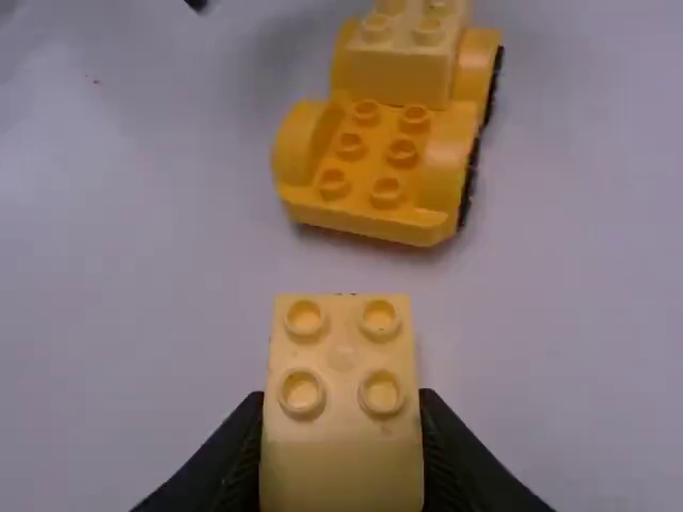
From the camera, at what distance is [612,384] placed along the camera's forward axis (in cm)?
10.1

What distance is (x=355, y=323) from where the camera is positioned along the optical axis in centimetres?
9.3

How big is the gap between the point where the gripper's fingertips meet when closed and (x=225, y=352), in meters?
0.043

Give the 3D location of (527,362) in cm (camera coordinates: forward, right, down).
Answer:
(10.7, 4.7, 2.6)

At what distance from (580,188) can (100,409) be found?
159 millimetres

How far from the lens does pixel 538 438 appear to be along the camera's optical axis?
0.097 meters

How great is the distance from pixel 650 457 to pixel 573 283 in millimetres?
45

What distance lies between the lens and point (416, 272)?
12.6 cm

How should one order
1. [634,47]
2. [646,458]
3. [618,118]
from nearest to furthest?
[646,458] < [618,118] < [634,47]

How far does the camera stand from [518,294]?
0.385 ft

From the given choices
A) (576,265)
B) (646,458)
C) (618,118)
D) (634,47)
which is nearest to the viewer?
(646,458)

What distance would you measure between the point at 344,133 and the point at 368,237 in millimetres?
33

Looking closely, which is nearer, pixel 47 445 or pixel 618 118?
pixel 47 445

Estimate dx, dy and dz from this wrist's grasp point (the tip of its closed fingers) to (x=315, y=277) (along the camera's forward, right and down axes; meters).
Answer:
(0.034, -0.009, -0.030)

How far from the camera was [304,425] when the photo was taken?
81 mm

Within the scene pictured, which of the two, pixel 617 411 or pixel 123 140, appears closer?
pixel 617 411

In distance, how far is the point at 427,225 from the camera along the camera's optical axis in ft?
0.364

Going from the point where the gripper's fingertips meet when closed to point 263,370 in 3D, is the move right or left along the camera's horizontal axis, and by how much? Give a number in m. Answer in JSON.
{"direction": "left", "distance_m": 0.023}

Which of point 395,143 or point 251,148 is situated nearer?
point 395,143

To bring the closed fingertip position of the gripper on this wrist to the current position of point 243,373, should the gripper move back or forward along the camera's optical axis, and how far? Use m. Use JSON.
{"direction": "forward", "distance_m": 0.020}

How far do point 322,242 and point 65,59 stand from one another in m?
0.204

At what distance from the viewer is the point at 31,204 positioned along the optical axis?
0.544ft

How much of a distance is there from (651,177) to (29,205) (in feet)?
0.746

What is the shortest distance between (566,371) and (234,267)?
100 millimetres

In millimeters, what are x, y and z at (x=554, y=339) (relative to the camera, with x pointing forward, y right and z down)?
(109, 55, 21)

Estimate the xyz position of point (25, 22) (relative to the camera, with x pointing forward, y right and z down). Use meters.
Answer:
(0.262, -0.200, -0.150)

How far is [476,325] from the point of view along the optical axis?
0.374ft
